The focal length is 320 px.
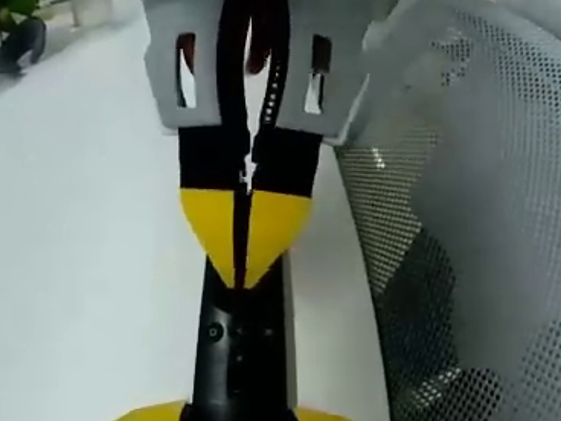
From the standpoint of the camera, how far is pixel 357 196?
0.241 metres

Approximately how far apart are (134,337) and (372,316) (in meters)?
0.132

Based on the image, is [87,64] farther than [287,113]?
Yes

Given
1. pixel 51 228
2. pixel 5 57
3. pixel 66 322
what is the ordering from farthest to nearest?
pixel 5 57 > pixel 51 228 > pixel 66 322

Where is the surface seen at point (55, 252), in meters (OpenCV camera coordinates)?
(-0.147, 0.025, 0.173)

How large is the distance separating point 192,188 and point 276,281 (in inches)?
2.82

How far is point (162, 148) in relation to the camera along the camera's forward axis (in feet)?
0.818

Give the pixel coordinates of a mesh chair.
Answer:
(517, 311)

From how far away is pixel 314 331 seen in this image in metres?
0.162

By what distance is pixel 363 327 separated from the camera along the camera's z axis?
0.167m

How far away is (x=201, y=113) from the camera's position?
0.117 m

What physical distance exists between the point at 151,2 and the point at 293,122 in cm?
7.1

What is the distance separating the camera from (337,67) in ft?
0.350

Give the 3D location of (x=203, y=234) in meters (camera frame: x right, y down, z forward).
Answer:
(-0.034, 0.010, 0.139)

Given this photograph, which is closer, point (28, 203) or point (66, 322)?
point (66, 322)

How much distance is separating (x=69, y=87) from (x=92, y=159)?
187 millimetres

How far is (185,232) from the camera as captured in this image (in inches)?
7.70

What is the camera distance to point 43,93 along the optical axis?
320 mm
